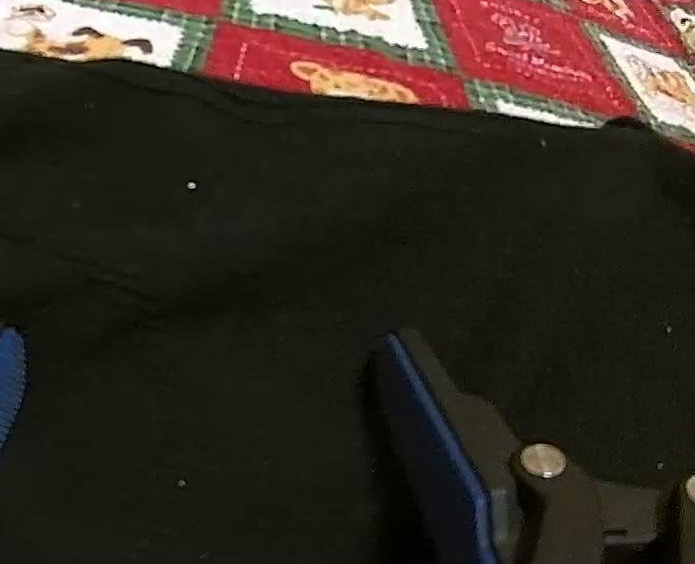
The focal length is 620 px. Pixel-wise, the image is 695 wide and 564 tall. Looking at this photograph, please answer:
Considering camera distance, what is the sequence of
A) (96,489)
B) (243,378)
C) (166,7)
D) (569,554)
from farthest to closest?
1. (166,7)
2. (243,378)
3. (96,489)
4. (569,554)

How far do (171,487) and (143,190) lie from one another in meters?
0.064

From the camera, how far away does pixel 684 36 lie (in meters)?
0.348

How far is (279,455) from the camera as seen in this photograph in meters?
0.100

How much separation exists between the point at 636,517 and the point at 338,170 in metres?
0.101

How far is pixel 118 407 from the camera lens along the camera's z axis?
97mm

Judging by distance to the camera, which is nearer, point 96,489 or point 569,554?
point 569,554

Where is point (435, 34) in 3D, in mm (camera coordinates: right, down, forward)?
(40, -100, 240)

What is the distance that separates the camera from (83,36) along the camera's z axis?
0.179 metres

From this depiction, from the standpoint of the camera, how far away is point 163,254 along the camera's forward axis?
11.6cm

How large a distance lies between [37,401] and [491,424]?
7.3 centimetres

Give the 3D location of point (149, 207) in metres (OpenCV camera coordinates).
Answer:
(-0.041, -0.015, 0.122)

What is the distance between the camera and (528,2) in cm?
29.2

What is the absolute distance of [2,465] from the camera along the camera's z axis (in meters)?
0.084

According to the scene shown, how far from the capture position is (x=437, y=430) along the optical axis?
8.9 cm

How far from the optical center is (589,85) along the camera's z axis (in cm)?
25.1

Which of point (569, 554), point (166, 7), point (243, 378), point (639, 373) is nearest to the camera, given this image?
point (569, 554)

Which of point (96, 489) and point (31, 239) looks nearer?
point (96, 489)

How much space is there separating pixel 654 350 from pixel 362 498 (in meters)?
0.082

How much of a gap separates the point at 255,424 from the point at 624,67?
0.269 metres

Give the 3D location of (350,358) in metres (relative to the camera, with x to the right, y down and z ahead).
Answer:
(0.001, 0.014, 0.115)

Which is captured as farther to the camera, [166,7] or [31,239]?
[166,7]

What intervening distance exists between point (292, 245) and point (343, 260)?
11mm
